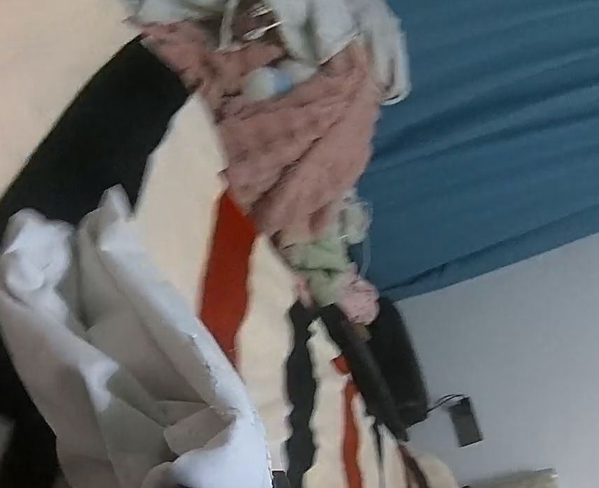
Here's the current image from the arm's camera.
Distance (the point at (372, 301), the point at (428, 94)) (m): 0.75
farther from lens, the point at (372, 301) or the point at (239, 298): point at (372, 301)
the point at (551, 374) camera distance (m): 1.75
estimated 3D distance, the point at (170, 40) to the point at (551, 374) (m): 1.66
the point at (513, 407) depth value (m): 1.71
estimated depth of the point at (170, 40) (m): 1.05
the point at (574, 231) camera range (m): 2.14
